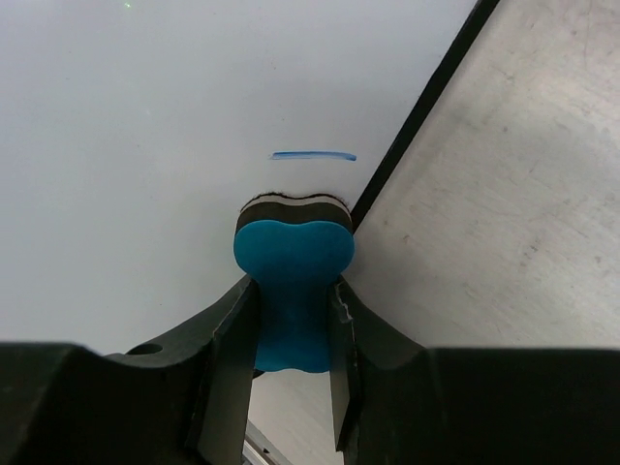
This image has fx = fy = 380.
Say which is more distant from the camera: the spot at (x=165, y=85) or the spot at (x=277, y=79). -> the spot at (x=165, y=85)
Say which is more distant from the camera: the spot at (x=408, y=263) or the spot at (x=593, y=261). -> the spot at (x=408, y=263)
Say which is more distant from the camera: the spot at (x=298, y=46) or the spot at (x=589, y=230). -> the spot at (x=298, y=46)
